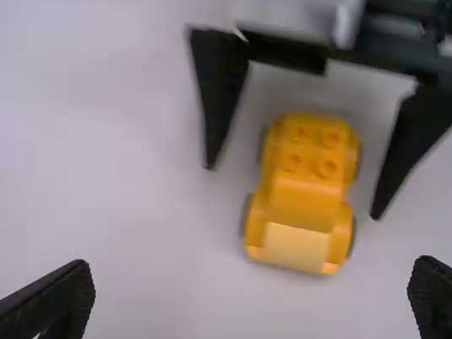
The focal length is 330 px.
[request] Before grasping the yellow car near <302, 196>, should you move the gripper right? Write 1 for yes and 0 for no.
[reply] 1
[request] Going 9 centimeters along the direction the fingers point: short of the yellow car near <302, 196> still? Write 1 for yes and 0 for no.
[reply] 0
